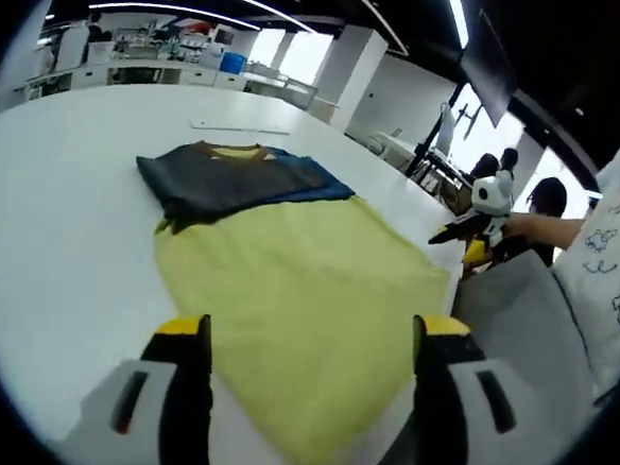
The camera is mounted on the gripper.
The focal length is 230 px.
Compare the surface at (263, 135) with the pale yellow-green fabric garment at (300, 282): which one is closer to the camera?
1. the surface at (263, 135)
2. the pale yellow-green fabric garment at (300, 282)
2
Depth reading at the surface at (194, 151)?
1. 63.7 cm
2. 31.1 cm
2
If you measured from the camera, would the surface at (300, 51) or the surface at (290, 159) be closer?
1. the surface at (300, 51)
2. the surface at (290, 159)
2
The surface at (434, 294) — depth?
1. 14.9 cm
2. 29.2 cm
2
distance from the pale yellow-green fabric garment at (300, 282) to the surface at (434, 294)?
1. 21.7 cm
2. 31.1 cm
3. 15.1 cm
1
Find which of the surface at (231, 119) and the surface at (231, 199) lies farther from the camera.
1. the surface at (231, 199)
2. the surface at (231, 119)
2
